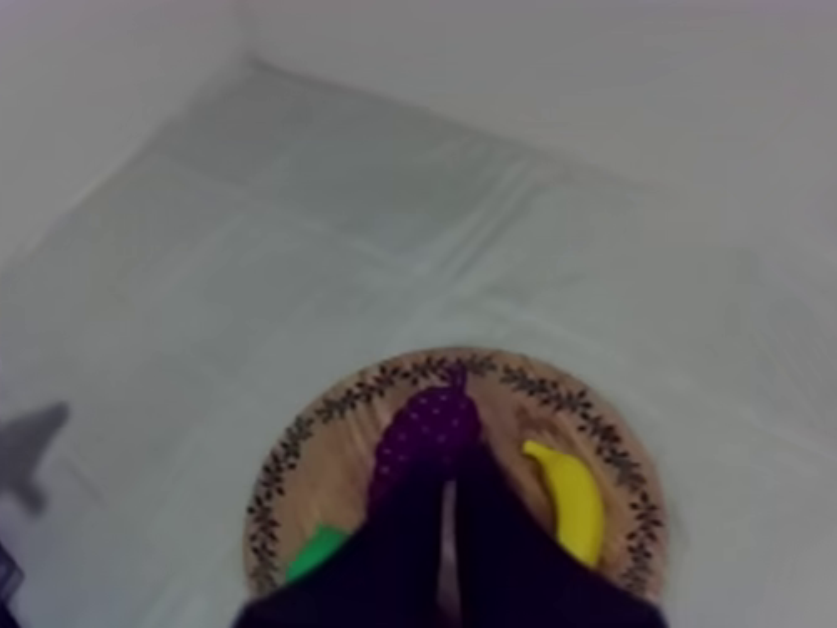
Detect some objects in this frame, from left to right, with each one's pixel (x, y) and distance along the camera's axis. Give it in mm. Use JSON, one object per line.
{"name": "round wooden plate", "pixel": [319, 471], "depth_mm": 494}
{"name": "yellow object", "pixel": [575, 493], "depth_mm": 443}

